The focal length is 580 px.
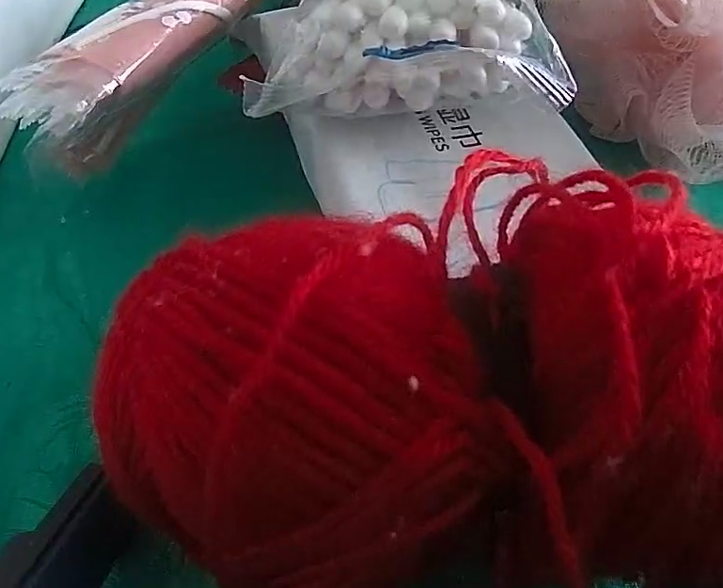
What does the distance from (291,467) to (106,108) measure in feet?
0.356

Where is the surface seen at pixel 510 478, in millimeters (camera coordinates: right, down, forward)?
(17, 21, 63)

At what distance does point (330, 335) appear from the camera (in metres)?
0.066

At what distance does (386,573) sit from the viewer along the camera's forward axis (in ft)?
0.215

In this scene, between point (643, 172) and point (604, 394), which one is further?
point (643, 172)

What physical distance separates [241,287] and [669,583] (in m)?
0.070

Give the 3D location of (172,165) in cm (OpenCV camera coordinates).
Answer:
(-6.0, -4.1, 17.3)

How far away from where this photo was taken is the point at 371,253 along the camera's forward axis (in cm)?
7.4

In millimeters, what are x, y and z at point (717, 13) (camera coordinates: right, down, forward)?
(93, -74, 118)

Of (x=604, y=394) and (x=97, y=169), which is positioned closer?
(x=604, y=394)

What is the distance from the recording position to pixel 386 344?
0.066 m

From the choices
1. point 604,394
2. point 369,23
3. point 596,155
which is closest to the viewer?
point 604,394

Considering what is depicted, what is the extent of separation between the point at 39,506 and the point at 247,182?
0.347 feet

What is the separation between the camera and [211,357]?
0.224 ft

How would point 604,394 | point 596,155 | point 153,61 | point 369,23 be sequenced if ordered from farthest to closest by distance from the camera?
1. point 596,155
2. point 153,61
3. point 369,23
4. point 604,394

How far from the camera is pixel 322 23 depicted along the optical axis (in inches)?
4.53

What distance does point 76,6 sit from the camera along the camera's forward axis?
26.6 cm

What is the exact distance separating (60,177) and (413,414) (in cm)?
16.3

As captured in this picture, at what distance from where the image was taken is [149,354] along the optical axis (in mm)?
71

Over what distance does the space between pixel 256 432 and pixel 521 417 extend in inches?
1.20

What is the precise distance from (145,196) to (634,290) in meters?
0.145

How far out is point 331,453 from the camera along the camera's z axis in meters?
0.062
